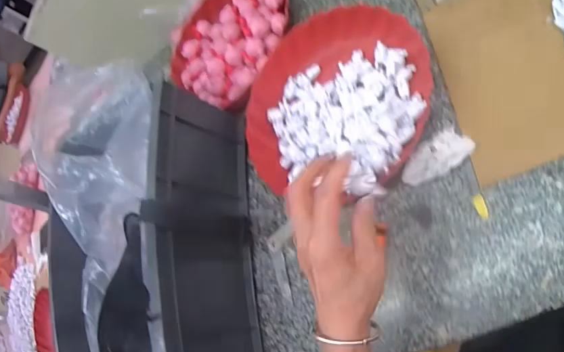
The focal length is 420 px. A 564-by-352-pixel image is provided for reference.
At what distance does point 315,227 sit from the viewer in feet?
1.043

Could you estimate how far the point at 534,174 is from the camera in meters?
0.360

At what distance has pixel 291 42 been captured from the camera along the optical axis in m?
0.550

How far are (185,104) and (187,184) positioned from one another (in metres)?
0.100

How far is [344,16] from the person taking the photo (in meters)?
0.502

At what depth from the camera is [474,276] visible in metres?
0.380

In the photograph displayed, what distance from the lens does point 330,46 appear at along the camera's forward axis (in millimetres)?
539

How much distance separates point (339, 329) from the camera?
0.316 m

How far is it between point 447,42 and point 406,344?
1.152 ft

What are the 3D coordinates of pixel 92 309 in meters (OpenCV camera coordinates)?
(-0.330, 0.208, 0.613)

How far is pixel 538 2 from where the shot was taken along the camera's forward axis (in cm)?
38.1

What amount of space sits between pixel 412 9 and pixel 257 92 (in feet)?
0.760

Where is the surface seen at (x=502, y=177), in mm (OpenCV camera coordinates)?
(222, 3, 381)

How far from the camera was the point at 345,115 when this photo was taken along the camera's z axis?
48.4cm

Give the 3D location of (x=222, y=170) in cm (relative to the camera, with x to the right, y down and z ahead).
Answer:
(-8.5, -0.7, 58.8)

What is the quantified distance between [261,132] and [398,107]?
19.0 cm
